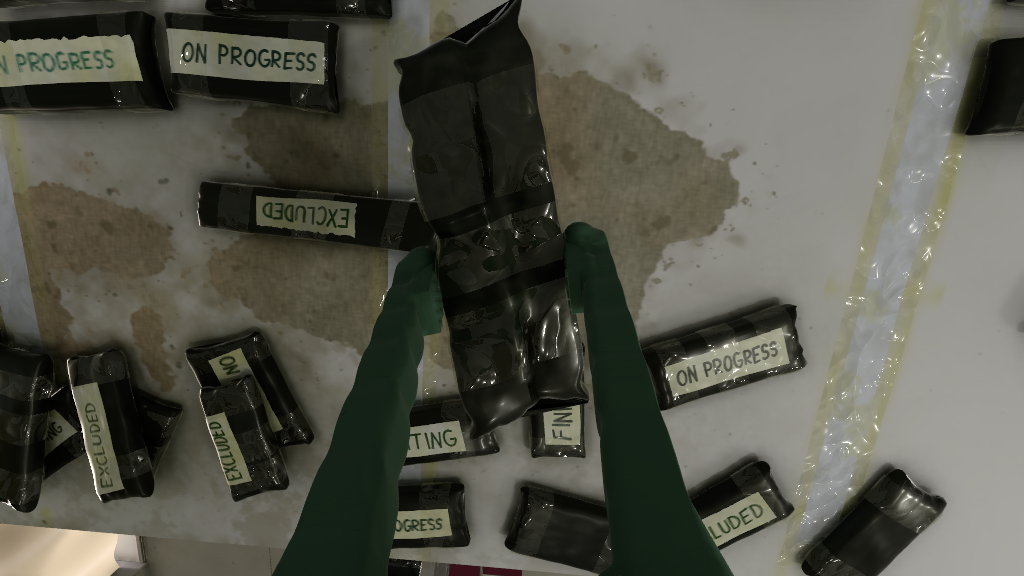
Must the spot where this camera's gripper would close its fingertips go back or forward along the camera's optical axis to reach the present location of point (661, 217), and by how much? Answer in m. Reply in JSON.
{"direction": "forward", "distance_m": 0.096}

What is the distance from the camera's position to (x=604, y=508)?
0.311m

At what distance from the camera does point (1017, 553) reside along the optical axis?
31.5cm

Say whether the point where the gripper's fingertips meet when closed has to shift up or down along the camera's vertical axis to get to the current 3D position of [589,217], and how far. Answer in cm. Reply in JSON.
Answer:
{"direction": "up", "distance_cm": 3.7}

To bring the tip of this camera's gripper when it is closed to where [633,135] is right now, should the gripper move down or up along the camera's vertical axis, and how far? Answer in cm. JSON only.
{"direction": "up", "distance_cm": 8.9}

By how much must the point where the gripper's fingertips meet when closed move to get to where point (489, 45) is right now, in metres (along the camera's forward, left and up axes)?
(-0.031, 0.004, 0.076)

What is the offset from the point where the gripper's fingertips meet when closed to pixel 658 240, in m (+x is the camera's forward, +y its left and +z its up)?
(0.099, -0.104, 0.022)

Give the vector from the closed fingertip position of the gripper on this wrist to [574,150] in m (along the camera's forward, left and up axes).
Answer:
(0.089, -0.045, 0.080)

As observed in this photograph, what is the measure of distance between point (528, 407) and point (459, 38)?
14.6 cm

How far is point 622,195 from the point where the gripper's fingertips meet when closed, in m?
0.133

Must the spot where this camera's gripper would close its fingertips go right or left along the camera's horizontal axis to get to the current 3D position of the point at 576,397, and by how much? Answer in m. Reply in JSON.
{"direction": "right", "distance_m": 0.032}

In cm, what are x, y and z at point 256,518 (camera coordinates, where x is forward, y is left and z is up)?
(33.3, 21.4, -19.3)

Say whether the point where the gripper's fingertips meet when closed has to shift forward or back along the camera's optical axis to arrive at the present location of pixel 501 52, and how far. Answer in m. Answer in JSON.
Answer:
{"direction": "back", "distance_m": 0.031}

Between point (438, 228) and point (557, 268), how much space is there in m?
0.049

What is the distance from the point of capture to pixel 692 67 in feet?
0.817

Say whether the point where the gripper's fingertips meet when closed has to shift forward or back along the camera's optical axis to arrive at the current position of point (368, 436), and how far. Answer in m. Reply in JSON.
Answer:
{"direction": "back", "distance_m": 0.091}

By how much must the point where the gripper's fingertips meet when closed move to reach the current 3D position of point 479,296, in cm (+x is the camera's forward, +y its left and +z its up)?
(-1.5, 0.9, -1.4)

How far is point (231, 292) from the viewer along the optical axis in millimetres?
291

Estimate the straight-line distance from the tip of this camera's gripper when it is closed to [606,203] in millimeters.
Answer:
126
